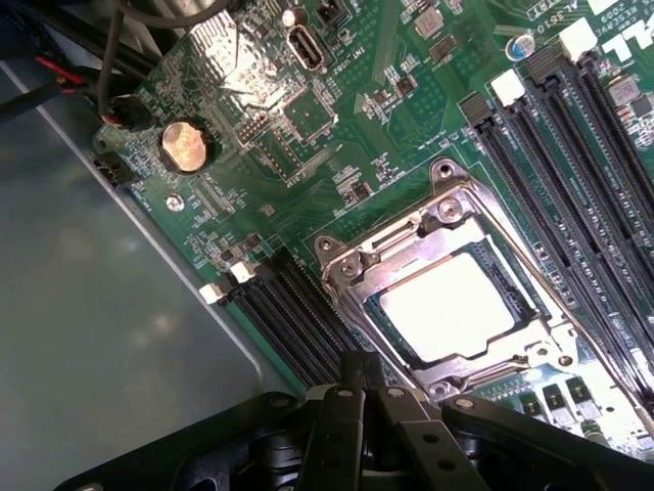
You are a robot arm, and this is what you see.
**Question:** Please compute the straight-line distance between pixel column 525, row 447 and pixel column 317, row 83. Measure in inches.
**Answer:** Just about 5.0 inches.

**Question:** What's nearer the camera in this picture, pixel column 525, row 447 or pixel column 446, row 154?
**Answer:** Pixel column 525, row 447, by the look of it.

**Question:** Can you measure pixel column 469, row 413 to pixel column 203, row 411? Measure in inches.
**Answer:** About 4.3 inches.

**Question:** Tell me how far into the scene pixel column 273, row 85 sits, measured from the camera. Measure in inches.
**Answer:** Depth: 5.8 inches.

